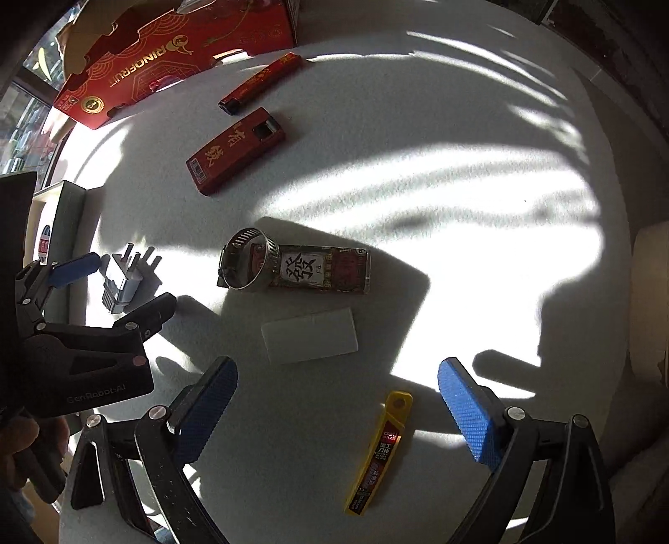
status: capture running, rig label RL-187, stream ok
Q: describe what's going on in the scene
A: A white table with a rounded edge holds a few small items, including red boxes, a yellow-cased tool, a plain white rectangle and a slotted ring sitting on a dark packet. Strong sunlight throws bright patches and shadows across it. Black gripper parts with blue pads come in from the left and bottom, and part of a hand shows at the lower left.
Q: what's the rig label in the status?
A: The rig label is RL-187.
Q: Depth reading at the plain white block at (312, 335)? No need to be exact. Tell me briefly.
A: About 14 centimetres from the camera.
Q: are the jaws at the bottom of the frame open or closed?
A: They're open, with a wide gap between the two padded fingers.
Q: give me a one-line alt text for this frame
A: Small items scattered on a sunlit, shadowed white table, with black gripper jaws reaching in from the edges.
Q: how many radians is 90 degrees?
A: 90 degrees is pi/2 radians, about 1.571.
